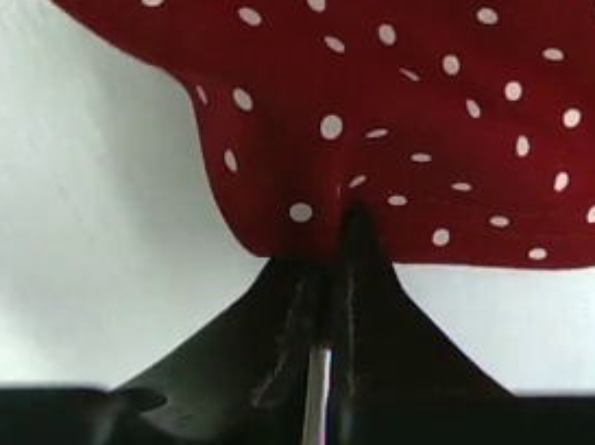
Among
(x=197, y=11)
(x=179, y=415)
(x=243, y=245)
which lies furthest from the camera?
(x=243, y=245)

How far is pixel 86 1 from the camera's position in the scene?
0.12 metres

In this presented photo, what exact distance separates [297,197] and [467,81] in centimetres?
3.2

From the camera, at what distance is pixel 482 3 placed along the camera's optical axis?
124mm

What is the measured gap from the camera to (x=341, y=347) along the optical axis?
9.1 centimetres

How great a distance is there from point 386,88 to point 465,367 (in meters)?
0.06

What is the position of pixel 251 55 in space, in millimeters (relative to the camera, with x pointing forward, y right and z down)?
(124, -7, -24)

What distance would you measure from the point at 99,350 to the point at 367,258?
6.4cm

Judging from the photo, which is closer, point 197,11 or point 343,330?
point 343,330

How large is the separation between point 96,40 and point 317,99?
0.03 m

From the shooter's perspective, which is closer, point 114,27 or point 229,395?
point 229,395

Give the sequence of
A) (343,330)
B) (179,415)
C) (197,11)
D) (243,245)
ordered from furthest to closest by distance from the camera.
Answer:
(243,245) > (197,11) > (343,330) > (179,415)

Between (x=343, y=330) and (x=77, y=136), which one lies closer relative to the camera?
(x=343, y=330)

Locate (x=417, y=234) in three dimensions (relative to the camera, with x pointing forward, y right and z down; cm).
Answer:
(14.9, 2.1, 0.2)

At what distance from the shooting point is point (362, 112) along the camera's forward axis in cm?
13.0

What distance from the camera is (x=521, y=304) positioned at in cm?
16.2

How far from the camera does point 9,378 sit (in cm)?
16.4

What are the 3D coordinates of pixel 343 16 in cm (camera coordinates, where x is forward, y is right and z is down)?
(12.4, 0.7, -3.0)

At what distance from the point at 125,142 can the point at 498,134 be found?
0.06 m

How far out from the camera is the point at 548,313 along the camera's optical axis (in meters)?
0.16

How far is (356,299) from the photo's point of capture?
4.06 inches

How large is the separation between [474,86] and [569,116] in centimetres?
1.8

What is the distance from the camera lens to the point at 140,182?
0.14 metres
